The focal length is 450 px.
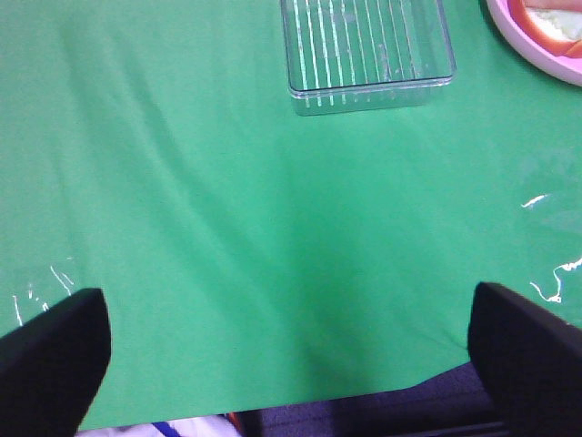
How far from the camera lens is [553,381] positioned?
8.8 centimetres

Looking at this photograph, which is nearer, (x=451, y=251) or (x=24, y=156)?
(x=451, y=251)

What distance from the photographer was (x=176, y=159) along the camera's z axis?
1.266ft

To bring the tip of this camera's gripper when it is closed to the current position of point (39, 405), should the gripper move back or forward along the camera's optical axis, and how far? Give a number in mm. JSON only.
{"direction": "back", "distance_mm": 32}

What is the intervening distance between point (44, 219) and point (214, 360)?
0.182 m

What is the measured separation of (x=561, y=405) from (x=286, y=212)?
0.293m

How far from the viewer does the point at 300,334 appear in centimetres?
34.5

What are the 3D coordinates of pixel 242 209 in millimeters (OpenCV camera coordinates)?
(-39, 9, 374)

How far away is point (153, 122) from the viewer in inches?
15.59

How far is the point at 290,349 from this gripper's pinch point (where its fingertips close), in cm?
23.6

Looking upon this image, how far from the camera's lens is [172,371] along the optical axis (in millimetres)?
338

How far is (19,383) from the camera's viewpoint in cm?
8.3

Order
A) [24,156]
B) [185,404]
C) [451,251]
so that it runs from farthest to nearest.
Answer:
[24,156] > [451,251] > [185,404]

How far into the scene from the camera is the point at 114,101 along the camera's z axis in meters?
0.402

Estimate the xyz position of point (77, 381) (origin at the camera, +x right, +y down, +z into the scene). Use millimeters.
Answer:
(-48, 42, 104)

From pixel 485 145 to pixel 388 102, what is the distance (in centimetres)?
9.0

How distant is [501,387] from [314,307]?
0.249 meters

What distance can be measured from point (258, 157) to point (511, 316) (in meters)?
0.302

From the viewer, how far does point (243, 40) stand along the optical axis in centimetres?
41.9

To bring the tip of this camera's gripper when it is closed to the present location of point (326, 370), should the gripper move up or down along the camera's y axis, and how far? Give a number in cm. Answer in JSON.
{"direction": "down", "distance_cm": 9.7}

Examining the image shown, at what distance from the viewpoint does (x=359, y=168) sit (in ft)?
1.259

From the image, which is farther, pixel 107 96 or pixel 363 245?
pixel 107 96

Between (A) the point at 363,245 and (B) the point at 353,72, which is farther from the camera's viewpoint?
(B) the point at 353,72

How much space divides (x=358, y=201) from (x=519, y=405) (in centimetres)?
27.9

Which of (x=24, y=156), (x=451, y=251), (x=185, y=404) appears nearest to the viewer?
(x=185, y=404)

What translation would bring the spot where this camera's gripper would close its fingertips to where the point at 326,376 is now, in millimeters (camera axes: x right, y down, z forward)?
(28, 101, 216)

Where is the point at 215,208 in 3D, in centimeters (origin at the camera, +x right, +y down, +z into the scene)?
(-6.2, 0.8, 37.4)
